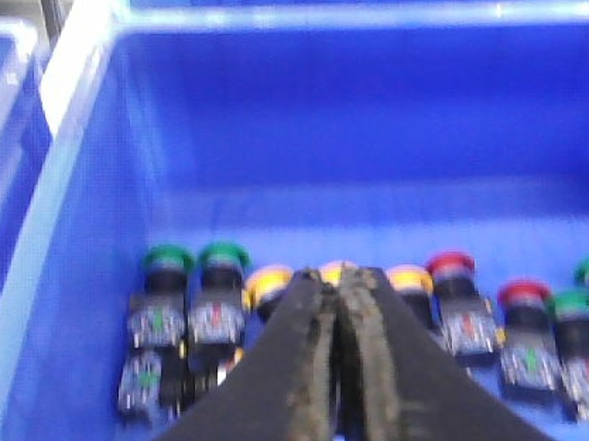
quick q: the spot at pixel (536, 341) farther from cam than the spot at pixel (232, 106)? Yes or no?
no
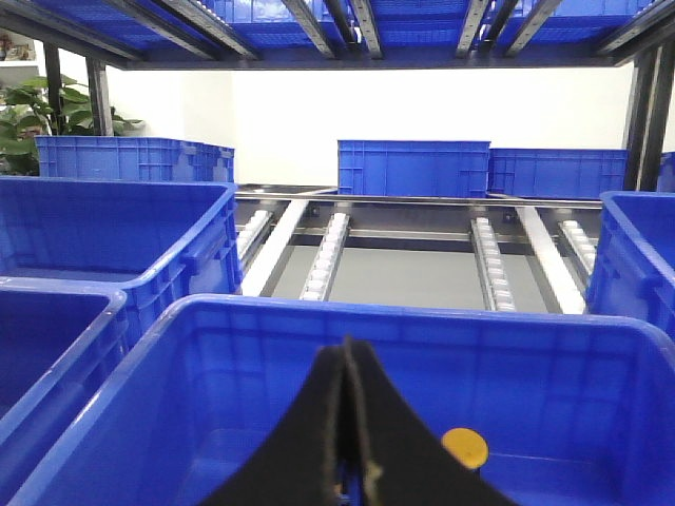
quick q: the spot at pixel (276, 312) farther from cam than the spot at pixel (519, 236)? Yes or no?
no
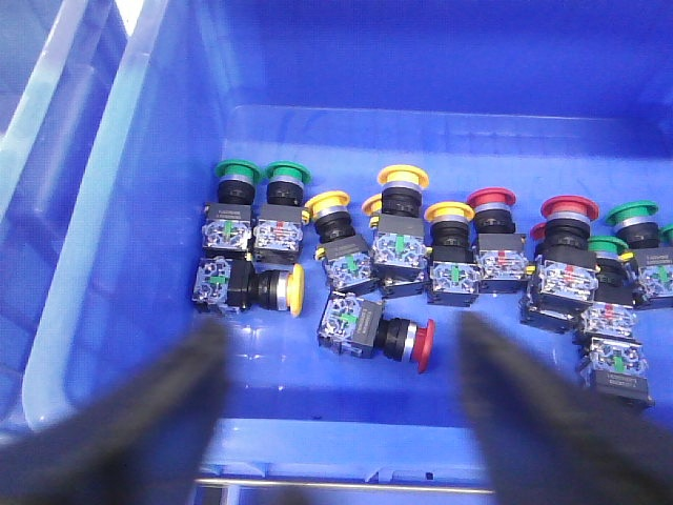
quick q: the spot at pixel (376, 363) farther from cam than the spot at pixel (25, 124)? Yes or no?
yes
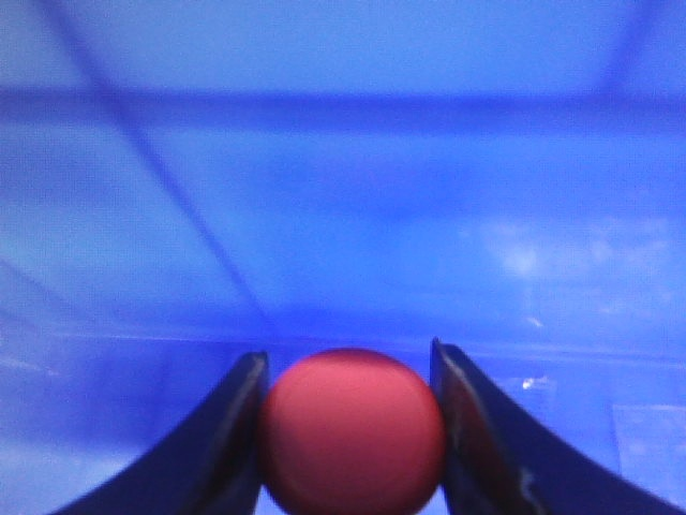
quick q: the spot at pixel (214, 341) farther from cam than the spot at pixel (223, 248)? Yes or no?
yes
